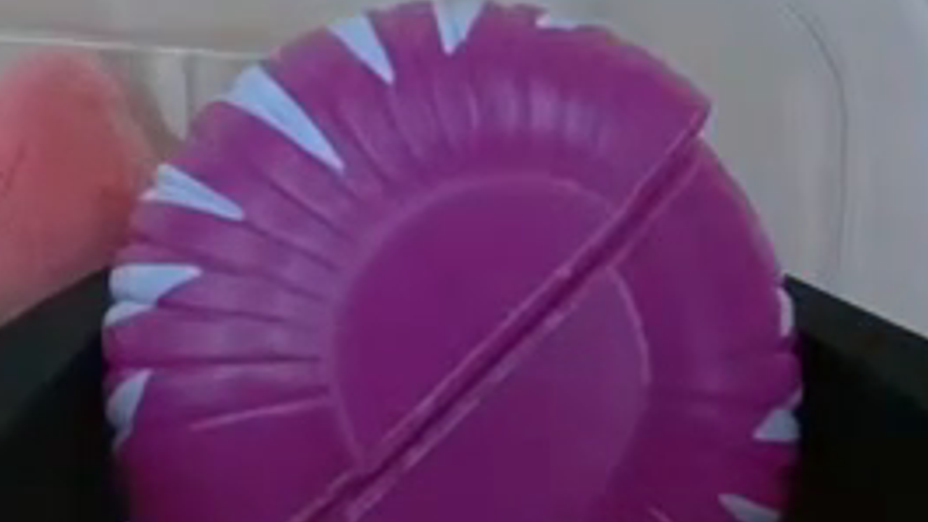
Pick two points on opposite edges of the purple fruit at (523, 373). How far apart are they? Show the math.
Actual span ≈ 5.0 cm
Endpoints: (106, 373), (796, 373)
Span in pixels = 796 − 106 = 690 px
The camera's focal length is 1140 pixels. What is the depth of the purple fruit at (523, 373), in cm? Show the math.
Depth = focal length × actual span ÷ span in pixels = 1140 × 5.0 ÷ 690 = 8.3 cm
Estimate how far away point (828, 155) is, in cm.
15.5
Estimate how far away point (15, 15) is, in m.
0.15
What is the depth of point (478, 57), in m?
0.08
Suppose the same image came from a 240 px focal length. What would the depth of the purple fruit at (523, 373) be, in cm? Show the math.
Depth = focal length × actual span ÷ span in pixels = 240 × 5.0 ÷ 690 = 1.7 cm
